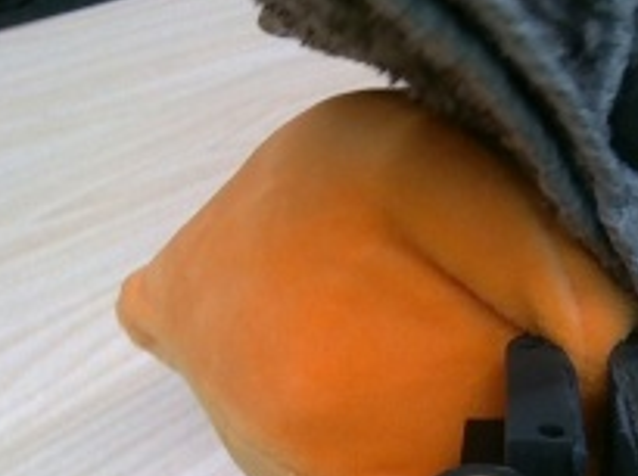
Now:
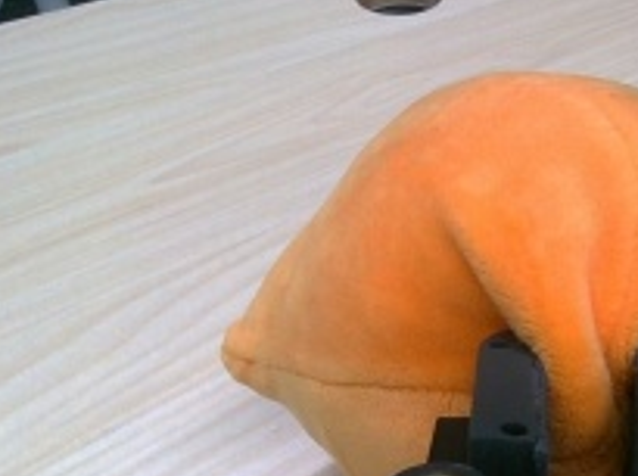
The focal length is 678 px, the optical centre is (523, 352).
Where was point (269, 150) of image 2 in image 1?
[165, 181]
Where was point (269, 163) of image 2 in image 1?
[164, 194]
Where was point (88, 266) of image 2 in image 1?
out of view
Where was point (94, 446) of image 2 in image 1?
out of view
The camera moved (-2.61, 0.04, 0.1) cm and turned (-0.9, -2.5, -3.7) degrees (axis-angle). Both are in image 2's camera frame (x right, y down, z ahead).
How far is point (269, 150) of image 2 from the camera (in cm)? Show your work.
Match in image 1: (165, 181)
Lens distortion: small
Without the rotation = (165, 181) rotated by (0.9, 2.5, 3.7) degrees = (212, 152)
Parallax in x = 212 - 269 = -57 px
Pixels from centre = 212 - 523 = -311 px
Depth = (focal length * move right - pixels from centre * move ahead) / parallax = (678 * (-2.61) - (-311) * 0.1) / (-57) = (-1769.58 - (-31.1)) / (-57) = -1738.48 / (-57) = 30.5 cm
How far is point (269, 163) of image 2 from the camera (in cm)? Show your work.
Match in image 1: (164, 194)
Lens distortion: small
Without the rotation = (164, 194) rotated by (0.9, 2.5, 3.7) degrees = (211, 165)
Parallax in x = 211 - 269 = -58 px
Pixels from centre = 211 - 523 = -312 px
Depth = (focal length * move right - pixels from centre * move ahead) / parallax = (678 * (-2.61) - (-312) * 0.1) / (-58) = (-1769.58 - (-31.2)) / (-58) = -1738.38 / (-58) = 30.0 cm
